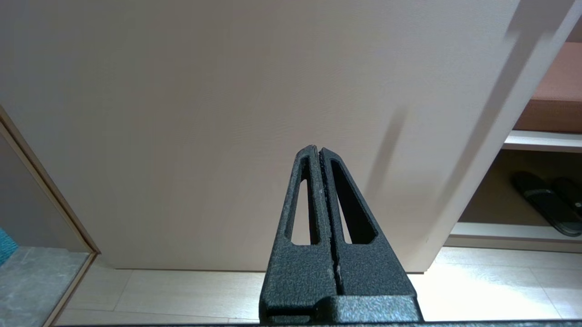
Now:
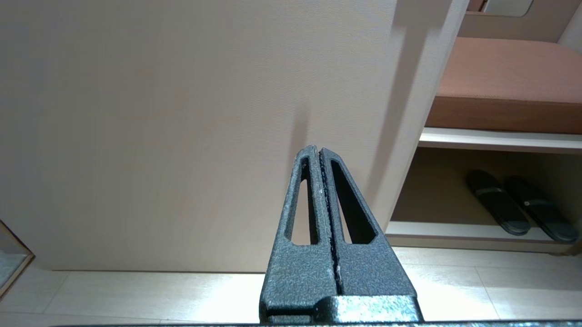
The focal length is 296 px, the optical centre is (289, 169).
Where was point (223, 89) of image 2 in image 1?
[327, 92]
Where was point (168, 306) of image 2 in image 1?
[234, 305]
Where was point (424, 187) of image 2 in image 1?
hidden
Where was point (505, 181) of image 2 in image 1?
[552, 182]
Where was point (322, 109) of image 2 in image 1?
[419, 111]
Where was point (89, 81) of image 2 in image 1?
[197, 83]
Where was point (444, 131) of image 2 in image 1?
[514, 133]
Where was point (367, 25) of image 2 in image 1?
[482, 30]
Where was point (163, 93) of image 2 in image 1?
[267, 95]
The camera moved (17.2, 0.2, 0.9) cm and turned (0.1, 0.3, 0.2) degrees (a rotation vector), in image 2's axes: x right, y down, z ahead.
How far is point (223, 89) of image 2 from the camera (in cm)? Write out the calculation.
Match in image 1: (327, 92)
Lens distortion: small
With the camera's turn undone = (327, 92) rotated by (-0.1, -0.3, -0.2) degrees = (325, 92)
Parallax in x = 325 - 223 = 102 px
Pixels from centre = 325 - 289 = 36 px
Depth = (focal length × move right - pixels from centre × move ahead) / parallax = (296 × 17.2 - 36 × 0.9) / 102 = (5091.2 - 32.4) / 102 = 5058.8 / 102 = 49.6 cm
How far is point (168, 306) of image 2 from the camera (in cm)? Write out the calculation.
Match in image 1: (234, 305)
Lens distortion: small
With the camera's turn undone = (234, 305) rotated by (-0.1, -0.3, -0.2) degrees = (233, 306)
Parallax in x = 233 - 168 = 65 px
Pixels from centre = 233 - 289 = -56 px
Depth = (focal length × move right - pixels from centre × move ahead) / parallax = (296 × 17.2 - (-56) × 0.9) / 65 = (5091.2 - (-50.4)) / 65 = 5141.6 / 65 = 79.1 cm
